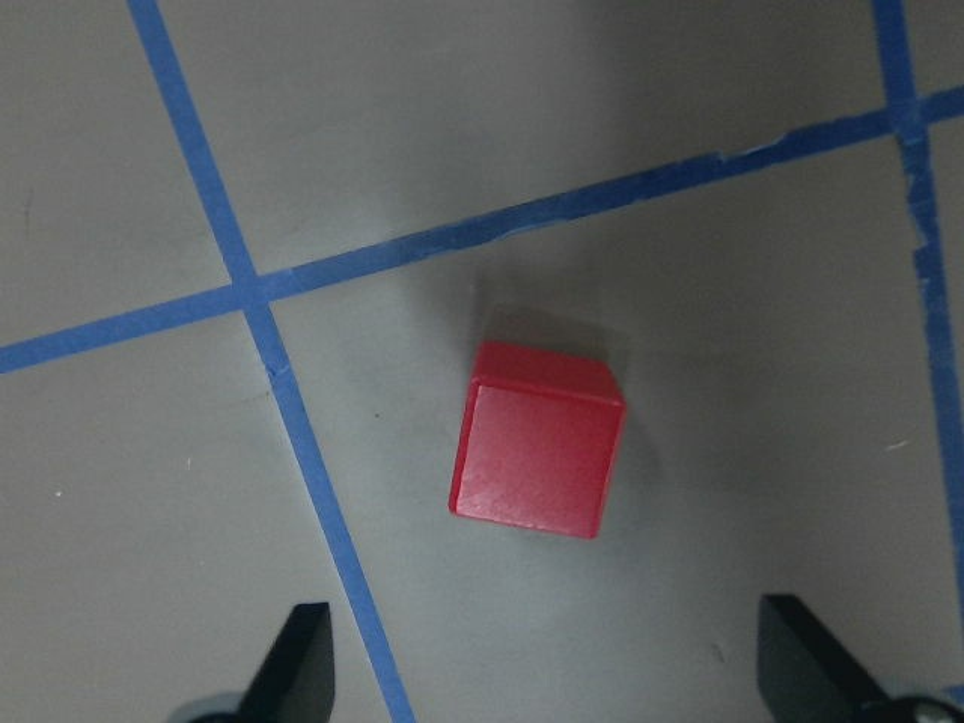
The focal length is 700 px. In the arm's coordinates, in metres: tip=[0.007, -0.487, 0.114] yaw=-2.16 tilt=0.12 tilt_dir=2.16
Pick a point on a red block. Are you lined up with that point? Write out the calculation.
Red block: pixel (544, 410)
Where the gripper would land: (535, 503)
Gap right in the picture ≈ 0.002 m
Gap up in the picture ≈ 0.031 m
Picture right, in the arm's axes = (cos(yaw), sin(yaw)) = (cos(-2.16), sin(-2.16)) = (-0.556, -0.831)
Picture up, in the arm's axes = (-sin(yaw), cos(yaw)) = (0.831, -0.556)
Move = gap right × picture right + gap up × picture up = 0.002 × (-0.556, -0.831) + 0.031 × (0.831, -0.556) = (0.025, -0.019) m
Goal = tip + move = (0.007, -0.487) + (0.025, -0.019) = (0.032, -0.506) m
Length of the move = √(0.025² + (-0.019)²) = 0.031 m
Lined up (within 0.02 m)? 0.031 ≥ 0.02, so no
